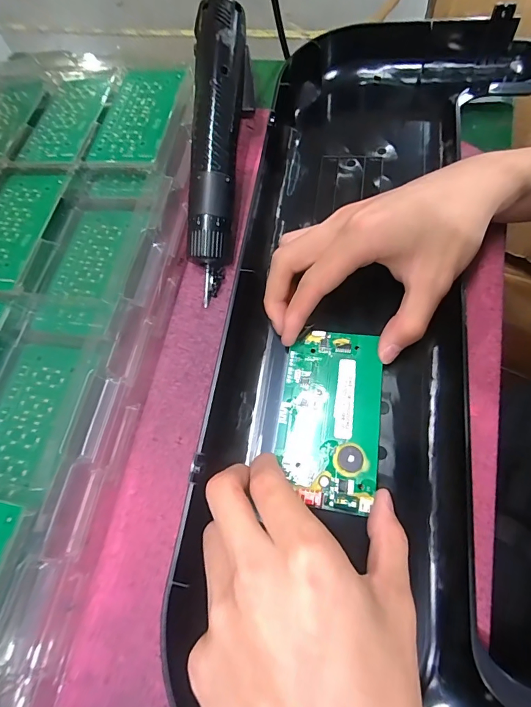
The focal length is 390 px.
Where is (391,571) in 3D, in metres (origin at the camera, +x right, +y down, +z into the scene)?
(0.057, 0.097, 0.180)

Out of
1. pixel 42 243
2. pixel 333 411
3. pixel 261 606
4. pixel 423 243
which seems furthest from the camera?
pixel 42 243

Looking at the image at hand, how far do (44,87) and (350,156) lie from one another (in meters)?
0.30

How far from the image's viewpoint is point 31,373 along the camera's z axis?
0.27 meters

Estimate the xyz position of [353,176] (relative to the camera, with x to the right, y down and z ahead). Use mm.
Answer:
(73, -146, 313)

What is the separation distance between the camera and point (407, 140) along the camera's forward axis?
311 millimetres

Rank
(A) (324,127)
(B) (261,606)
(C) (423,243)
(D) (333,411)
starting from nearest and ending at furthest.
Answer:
1. (B) (261,606)
2. (C) (423,243)
3. (D) (333,411)
4. (A) (324,127)

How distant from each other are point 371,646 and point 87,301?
0.25 metres

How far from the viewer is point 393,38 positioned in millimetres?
315

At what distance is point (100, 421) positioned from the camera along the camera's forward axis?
245 mm

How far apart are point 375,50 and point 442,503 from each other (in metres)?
0.36

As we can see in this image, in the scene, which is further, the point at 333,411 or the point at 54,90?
the point at 54,90

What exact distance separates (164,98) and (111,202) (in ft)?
0.34

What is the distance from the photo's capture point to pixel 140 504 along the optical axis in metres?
0.25

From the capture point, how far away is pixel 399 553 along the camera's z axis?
0.614 ft

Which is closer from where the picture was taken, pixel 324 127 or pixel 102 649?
pixel 102 649

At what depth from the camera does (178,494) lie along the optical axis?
0.25m

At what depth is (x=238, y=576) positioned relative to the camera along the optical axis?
15.7 centimetres

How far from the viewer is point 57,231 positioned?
0.996 feet

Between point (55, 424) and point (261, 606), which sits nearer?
point (261, 606)

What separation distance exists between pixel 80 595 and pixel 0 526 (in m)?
0.06

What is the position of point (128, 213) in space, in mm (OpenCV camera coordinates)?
(-106, -110, 305)

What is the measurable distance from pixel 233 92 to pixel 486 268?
0.22 meters
